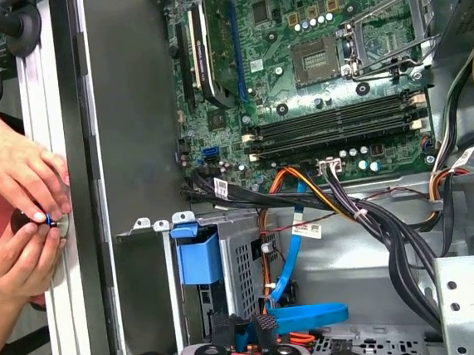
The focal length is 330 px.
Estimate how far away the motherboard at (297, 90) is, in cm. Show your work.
Real size ≈ 25.0 cm
Opposite edges: (176, 98), (427, 82)
Size in pixels = sqrt((427 - 176)^2 + (98 - 82)^2) = 252 px
Distance = focal length * real size / size in pixels = 330 * 25.0 / 252 = 32.7 cm
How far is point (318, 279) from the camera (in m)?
0.34
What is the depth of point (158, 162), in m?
0.33
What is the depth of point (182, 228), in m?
0.21
